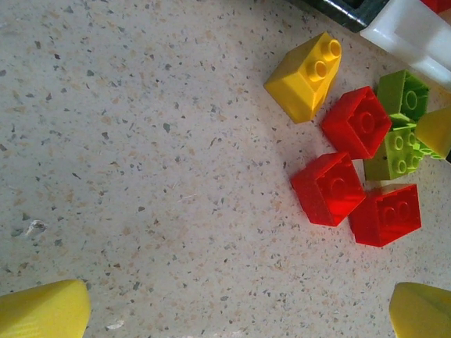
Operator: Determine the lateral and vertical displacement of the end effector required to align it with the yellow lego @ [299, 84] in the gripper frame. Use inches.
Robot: 1.2 inches right / 1.9 inches up
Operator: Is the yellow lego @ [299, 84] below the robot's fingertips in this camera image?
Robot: No
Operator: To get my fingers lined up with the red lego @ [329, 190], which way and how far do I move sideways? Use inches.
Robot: 2.0 inches right
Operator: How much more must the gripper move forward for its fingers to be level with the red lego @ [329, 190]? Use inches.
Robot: Approximately 3.3 inches
